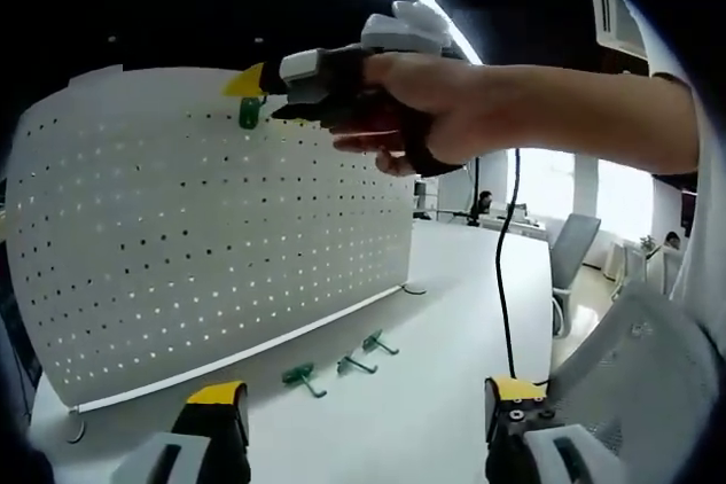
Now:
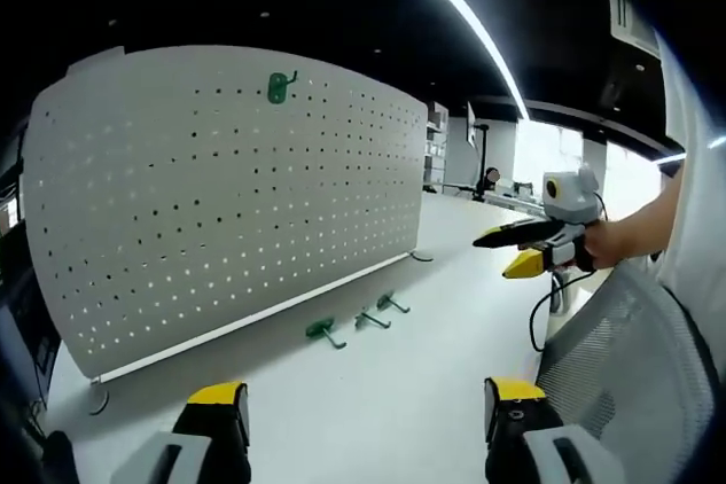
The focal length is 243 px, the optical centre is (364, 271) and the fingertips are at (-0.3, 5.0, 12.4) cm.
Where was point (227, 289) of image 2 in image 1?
[214, 325]
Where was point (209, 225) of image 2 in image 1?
[198, 257]
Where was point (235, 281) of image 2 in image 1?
[224, 316]
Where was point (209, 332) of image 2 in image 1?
[191, 369]
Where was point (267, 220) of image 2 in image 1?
[258, 253]
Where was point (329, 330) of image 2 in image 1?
[307, 377]
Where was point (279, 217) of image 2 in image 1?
[270, 250]
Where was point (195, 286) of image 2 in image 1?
[183, 320]
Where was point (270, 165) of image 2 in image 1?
[260, 195]
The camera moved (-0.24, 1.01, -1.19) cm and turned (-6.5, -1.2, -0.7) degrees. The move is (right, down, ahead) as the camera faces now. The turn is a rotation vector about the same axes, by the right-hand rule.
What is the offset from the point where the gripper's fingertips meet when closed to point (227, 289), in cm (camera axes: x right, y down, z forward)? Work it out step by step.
Match in image 1: (214, 325)
Lens distortion: too large to triangulate
Depth: about 27.9 cm
Right of the camera: about -17.7 cm
Down from the camera: about 2.4 cm
Offset = (right, down, depth) - fingertips = (-17.7, 2.4, 27.9) - (-0.3, 5.0, 12.4) = (-17.4, -2.6, 15.5) cm
Between the fingers? no
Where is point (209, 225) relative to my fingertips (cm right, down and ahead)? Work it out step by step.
Match in image 1: (198, 257)
Lens distortion: too large to triangulate
Depth: about 23.6 cm
Right of the camera: about -17.9 cm
Down from the camera: about -5.3 cm
Offset = (right, down, depth) - fingertips = (-17.9, -5.3, 23.6) - (-0.3, 5.0, 12.4) = (-17.6, -10.3, 11.2) cm
Between the fingers? no
